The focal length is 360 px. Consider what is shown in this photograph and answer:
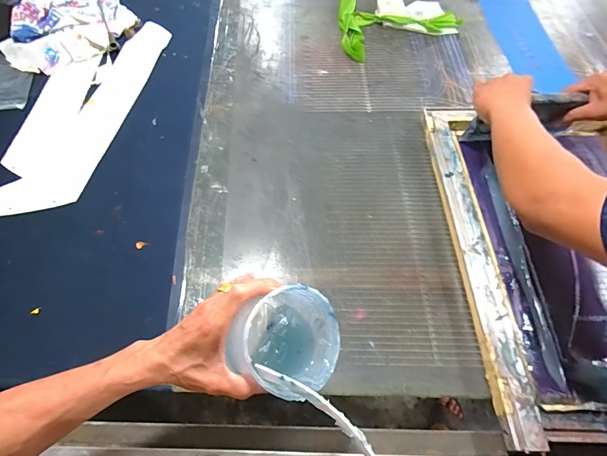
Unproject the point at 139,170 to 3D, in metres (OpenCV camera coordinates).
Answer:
(-0.305, -0.105, 0.642)

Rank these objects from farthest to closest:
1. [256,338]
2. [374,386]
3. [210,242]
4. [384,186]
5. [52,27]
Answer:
[52,27] > [384,186] > [210,242] > [374,386] > [256,338]

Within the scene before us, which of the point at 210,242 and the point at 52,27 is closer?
the point at 210,242

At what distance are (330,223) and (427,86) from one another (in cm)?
40.1

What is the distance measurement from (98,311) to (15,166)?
0.341 metres

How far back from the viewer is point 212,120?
71.2 centimetres

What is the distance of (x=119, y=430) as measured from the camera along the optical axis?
429mm

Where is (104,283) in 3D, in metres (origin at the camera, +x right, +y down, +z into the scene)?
(-0.319, 0.089, 0.539)

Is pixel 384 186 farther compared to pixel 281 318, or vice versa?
pixel 384 186

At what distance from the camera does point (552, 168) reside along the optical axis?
0.387 meters

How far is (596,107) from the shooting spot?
1.983 ft

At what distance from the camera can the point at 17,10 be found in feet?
2.412

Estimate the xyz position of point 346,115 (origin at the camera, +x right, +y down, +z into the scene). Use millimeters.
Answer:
(82, -222, 737)

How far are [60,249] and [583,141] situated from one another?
0.938 metres

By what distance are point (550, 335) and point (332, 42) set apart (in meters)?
0.715

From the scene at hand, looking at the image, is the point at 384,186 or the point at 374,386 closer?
the point at 374,386

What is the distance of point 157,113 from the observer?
0.711 metres

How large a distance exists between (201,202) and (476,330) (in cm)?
46.9

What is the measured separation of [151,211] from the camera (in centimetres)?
59.6

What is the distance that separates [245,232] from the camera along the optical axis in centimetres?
58.6

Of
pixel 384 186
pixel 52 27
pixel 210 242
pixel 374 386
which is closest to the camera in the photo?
pixel 374 386

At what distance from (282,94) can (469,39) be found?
0.464 m

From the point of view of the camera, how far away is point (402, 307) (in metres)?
0.540
